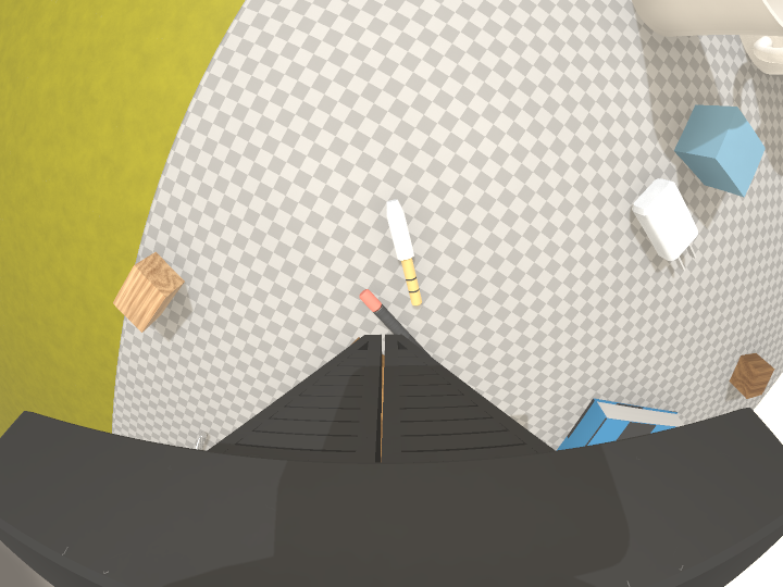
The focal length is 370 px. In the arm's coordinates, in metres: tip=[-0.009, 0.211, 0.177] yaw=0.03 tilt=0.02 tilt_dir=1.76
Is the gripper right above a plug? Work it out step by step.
Plug: pixel (404, 247)
Going straight down, the gripper lands at: (388, 237)
Gap right in the image: about 0.009 m
Gap up in the image: about -0.002 m
Image right, in the arm's axes = (cos(yaw), sin(yaw)) = (cos(0.03), sin(0.03)) = (1.000, 0.030)
Image up, in the arm's axes = (-sin(yaw), cos(yaw)) = (-0.030, 1.000)
Move = gap right * image right + gap up * image up = 0.009 * (1.000, 0.030) + (-0.002) * (-0.030, 1.000) = (0.009, -0.002) m
Goal = tip + move = (-0.009, 0.211) + (0.009, -0.002) = (0.000, 0.209) m
Distance to move = sqrt(0.009^2 + (-0.002)^2) = 0.009 m
Lined up (within 0.02 m)? 0.009 < 0.02, so yes
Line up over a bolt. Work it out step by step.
Bolt: pixel (201, 440)
Going straight down, the gripper lands at: (388, 237)
Gap right in the image: about -0.158 m
Gap up in the image: about -0.164 m
Image right, in the arm's axes = (cos(yaw), sin(yaw)) = (cos(0.03), sin(0.03)) = (1.000, 0.030)
Image up, in the arm's axes = (-sin(yaw), cos(yaw)) = (-0.030, 1.000)
Move = gap right * image right + gap up * image up = -0.158 * (1.000, 0.030) + (-0.164) * (-0.030, 1.000) = (-0.153, -0.169) m
Goal = tip + move = (-0.009, 0.211) + (-0.153, -0.169) = (-0.162, 0.042) m
Distance to move = sqrt((-0.153)^2 + (-0.169)^2) = 0.228 m
Already lined up (within 0.02 m)? 0.228 >= 0.02, so no
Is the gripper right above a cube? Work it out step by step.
Cube: pixel (721, 148)
Going straight down, the gripper lands at: (388, 237)
Gap right in the image: about 0.188 m
Gap up in the image: about 0.072 m
Image right, in the arm's axes = (cos(yaw), sin(yaw)) = (cos(0.03), sin(0.03)) = (1.000, 0.030)
Image up, in the arm's axes = (-sin(yaw), cos(yaw)) = (-0.030, 1.000)
Move = gap right * image right + gap up * image up = 0.188 * (1.000, 0.030) + 0.072 * (-0.030, 1.000) = (0.186, 0.078) m
Goal = tip + move = (-0.009, 0.211) + (0.186, 0.078) = (0.177, 0.289) m
Distance to move = sqrt(0.186^2 + 0.078^2) = 0.202 m
Lined up (within 0.02 m)? 0.202 >= 0.02, so no
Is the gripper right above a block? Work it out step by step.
Block: pixel (148, 290)
Going straight down, the gripper lands at: (388, 237)
Gap right in the image: about -0.145 m
Gap up in the image: about -0.020 m
Image right, in the arm's axes = (cos(yaw), sin(yaw)) = (cos(0.03), sin(0.03)) = (1.000, 0.030)
Image up, in the arm's axes = (-sin(yaw), cos(yaw)) = (-0.030, 1.000)
Move = gap right * image right + gap up * image up = -0.145 * (1.000, 0.030) + (-0.020) * (-0.030, 1.000) = (-0.144, -0.024) m
Goal = tip + move = (-0.009, 0.211) + (-0.144, -0.024) = (-0.153, 0.187) m
Distance to move = sqrt((-0.144)^2 + (-0.024)^2) = 0.146 m
Lined up (within 0.02 m)? 0.146 >= 0.02, so no
